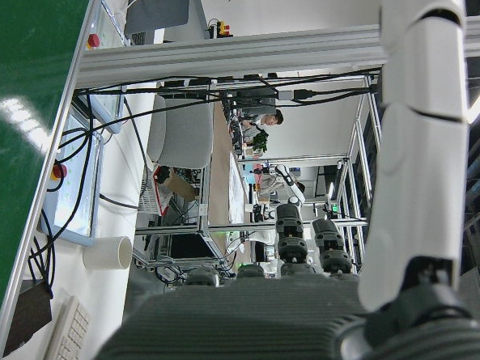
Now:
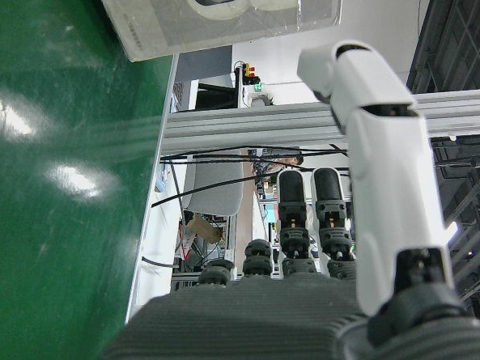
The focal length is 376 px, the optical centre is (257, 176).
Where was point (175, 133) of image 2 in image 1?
[109, 65]
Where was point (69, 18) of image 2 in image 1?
out of view
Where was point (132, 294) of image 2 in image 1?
[43, 174]
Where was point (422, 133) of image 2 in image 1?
moved
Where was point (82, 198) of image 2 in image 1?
out of view
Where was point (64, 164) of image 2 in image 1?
out of view
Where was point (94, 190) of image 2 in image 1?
out of view
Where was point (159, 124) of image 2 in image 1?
[73, 43]
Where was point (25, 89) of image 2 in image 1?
out of view
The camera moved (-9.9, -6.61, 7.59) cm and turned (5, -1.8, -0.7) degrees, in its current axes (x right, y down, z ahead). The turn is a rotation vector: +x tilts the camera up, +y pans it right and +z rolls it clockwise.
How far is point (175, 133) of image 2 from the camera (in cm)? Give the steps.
Match in image 1: (109, 65)
Lens distortion: small
Without the rotation = (109, 65) rotated by (-5, 1.8, 0.7) degrees = (127, 99)
Disparity in x = 127 - 175 = -48 px
Pixels from centre = 127 - 257 = -130 px
Depth = (focal length · move right - pixels from centre · move ahead) / disparity = (376 · (-9.9) - (-130) · 7.59) / (-48) = (-3722.4 - (-986.7)) / (-48) = -2735.7 / (-48) = 57.0 cm
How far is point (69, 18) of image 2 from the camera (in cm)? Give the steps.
Match in image 1: out of view, so can't triangulate
Depth by eye ≈ 22.6 cm
